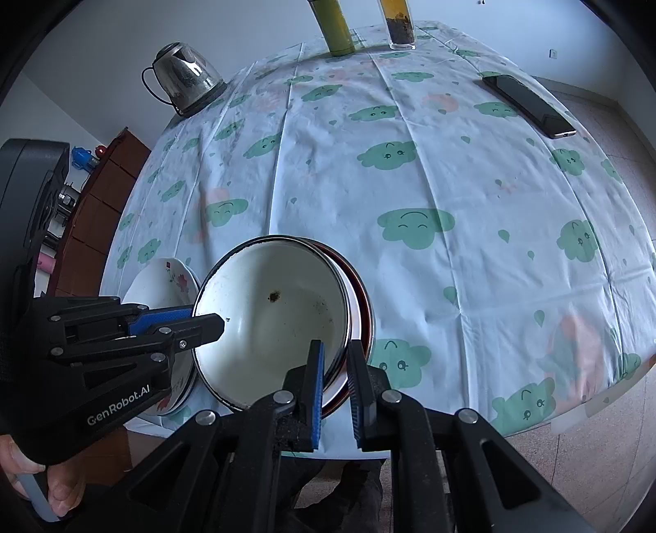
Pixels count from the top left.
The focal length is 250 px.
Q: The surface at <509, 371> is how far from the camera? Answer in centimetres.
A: roughly 14.9 cm
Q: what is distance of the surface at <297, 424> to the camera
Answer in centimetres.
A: roughly 7.0 cm
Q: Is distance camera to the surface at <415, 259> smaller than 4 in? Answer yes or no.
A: no
